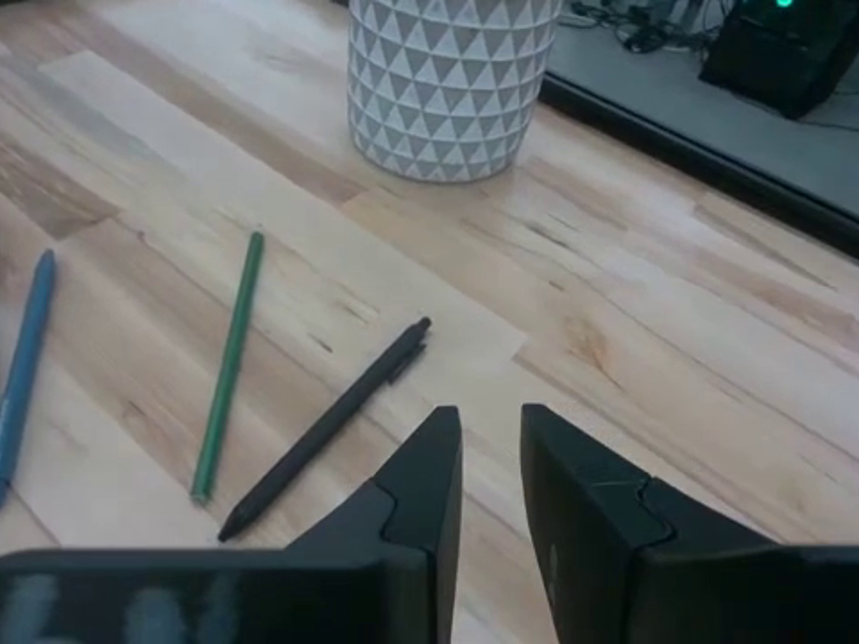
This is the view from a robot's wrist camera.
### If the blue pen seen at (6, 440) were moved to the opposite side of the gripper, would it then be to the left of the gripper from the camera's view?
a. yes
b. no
b. no

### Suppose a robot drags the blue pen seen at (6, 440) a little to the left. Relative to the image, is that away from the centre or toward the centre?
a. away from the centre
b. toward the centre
a. away from the centre

